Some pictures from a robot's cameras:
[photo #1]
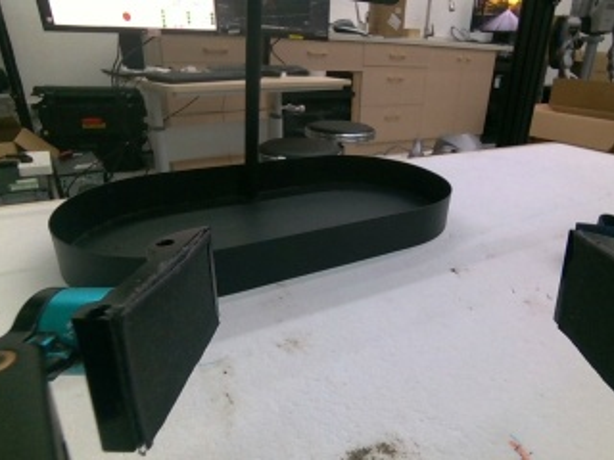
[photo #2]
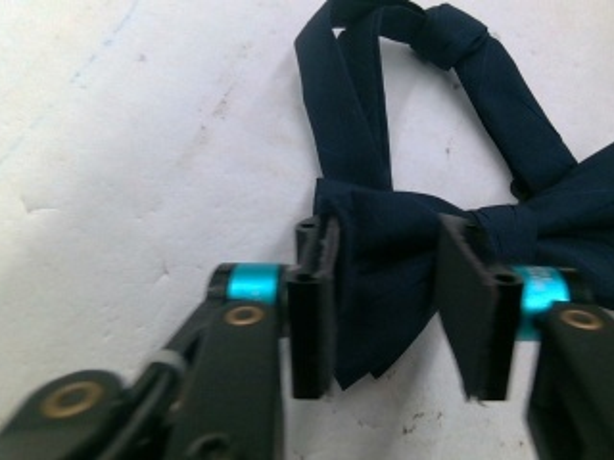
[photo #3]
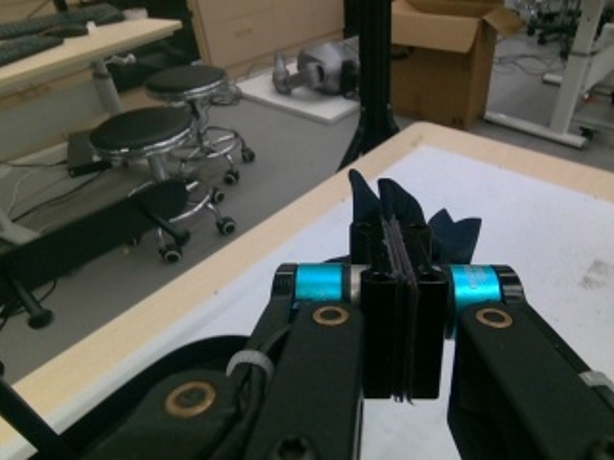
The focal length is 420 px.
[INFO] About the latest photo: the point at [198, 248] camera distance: 1511 mm
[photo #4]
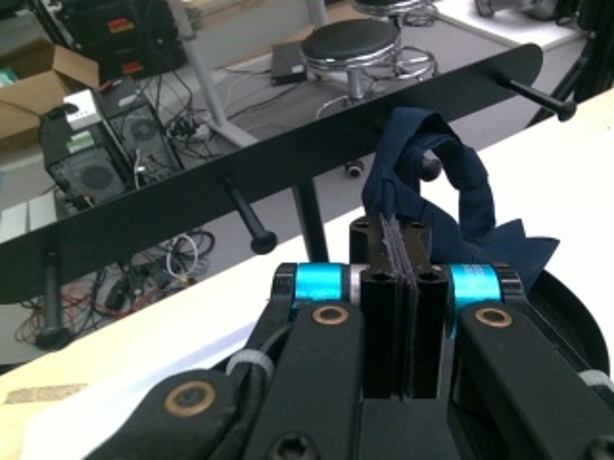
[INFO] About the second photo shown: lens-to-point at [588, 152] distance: 142 mm
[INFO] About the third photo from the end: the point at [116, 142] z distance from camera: 120 mm
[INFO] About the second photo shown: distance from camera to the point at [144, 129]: 122 mm
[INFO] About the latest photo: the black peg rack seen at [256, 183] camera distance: 173 mm
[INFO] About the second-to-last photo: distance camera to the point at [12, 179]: 2070 mm
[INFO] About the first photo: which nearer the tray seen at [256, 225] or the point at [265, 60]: the tray seen at [256, 225]
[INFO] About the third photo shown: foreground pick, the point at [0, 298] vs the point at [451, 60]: the point at [0, 298]
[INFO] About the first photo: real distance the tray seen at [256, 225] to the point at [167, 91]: 1147 mm
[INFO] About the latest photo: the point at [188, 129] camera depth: 1844 mm
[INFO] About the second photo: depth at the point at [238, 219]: 118 mm
